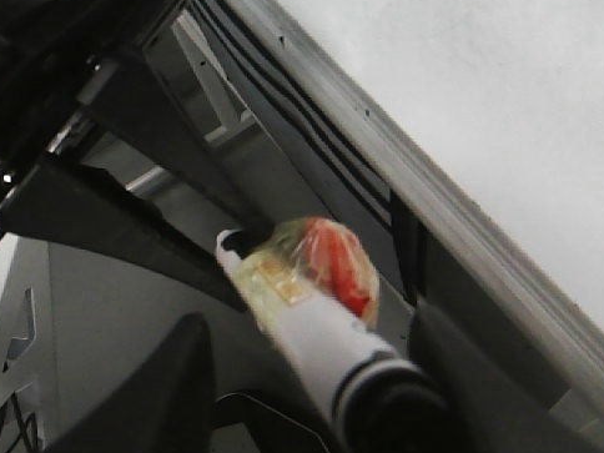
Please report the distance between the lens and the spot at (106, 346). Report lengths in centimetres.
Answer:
122.9 centimetres
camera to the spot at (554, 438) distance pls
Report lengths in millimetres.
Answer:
70 millimetres
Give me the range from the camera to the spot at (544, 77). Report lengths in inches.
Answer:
7.6 inches
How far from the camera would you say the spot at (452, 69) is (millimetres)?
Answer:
216 millimetres
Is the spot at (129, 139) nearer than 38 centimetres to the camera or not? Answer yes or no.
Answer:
yes
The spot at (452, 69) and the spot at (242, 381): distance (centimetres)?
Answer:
96.3 centimetres
